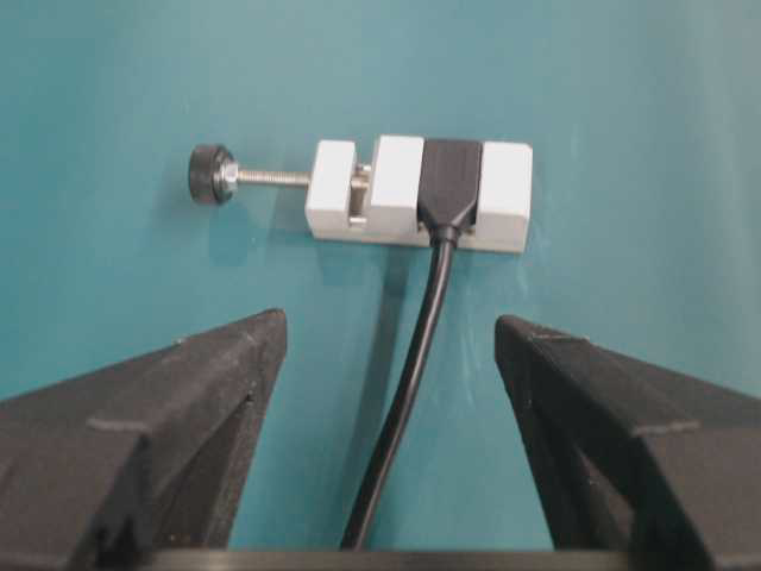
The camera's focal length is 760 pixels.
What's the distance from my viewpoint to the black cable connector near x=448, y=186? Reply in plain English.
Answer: I'd say 8.6 inches.
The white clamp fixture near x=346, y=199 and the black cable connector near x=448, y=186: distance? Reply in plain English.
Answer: Just about 1.2 inches.
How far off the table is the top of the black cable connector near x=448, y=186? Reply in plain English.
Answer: Its top is 0.9 inches up.
